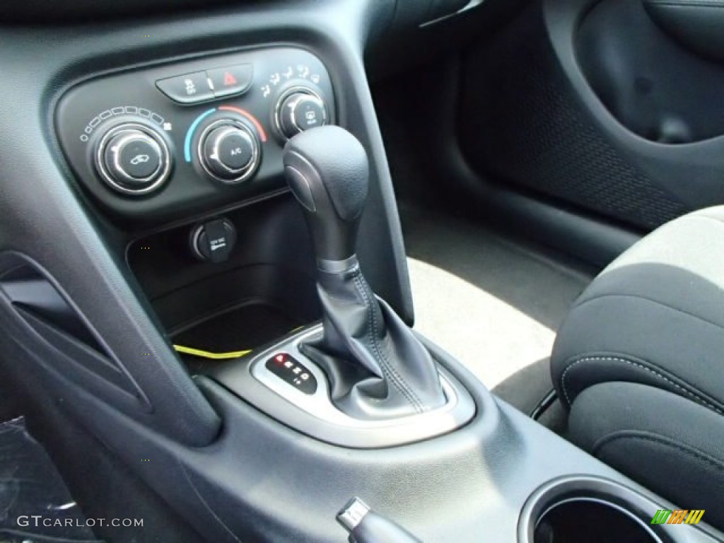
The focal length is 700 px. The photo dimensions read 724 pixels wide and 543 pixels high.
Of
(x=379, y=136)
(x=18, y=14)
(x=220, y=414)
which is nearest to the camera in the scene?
(x=18, y=14)

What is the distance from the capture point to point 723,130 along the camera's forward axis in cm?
123

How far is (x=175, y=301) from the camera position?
2.73 feet

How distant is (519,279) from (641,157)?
0.35 meters

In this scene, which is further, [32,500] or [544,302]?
[544,302]

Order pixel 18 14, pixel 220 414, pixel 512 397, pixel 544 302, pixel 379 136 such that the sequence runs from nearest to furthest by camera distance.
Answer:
pixel 18 14, pixel 220 414, pixel 379 136, pixel 512 397, pixel 544 302

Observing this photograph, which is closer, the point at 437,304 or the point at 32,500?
the point at 32,500

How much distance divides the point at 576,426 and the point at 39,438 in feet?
2.35

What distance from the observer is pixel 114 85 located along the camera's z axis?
2.10ft

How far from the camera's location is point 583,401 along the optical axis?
32.5 inches

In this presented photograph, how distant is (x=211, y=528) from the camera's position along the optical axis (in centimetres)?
71

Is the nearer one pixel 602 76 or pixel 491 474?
pixel 491 474

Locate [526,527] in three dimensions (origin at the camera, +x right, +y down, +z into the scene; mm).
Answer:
(137, 212, 581)

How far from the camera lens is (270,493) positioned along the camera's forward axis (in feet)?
2.03

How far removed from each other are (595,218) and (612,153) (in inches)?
6.4

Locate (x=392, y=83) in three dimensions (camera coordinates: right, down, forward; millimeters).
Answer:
(73, -459, 1702)

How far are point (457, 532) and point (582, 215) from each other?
1050 mm

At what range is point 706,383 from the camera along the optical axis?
28.7 inches

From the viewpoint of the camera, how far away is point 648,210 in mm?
1357

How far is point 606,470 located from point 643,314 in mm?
251

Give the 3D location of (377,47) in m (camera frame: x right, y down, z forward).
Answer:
(0.03, -0.39, 1.22)

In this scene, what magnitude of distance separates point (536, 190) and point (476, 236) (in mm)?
174

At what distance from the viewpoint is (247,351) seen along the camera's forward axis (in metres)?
0.84
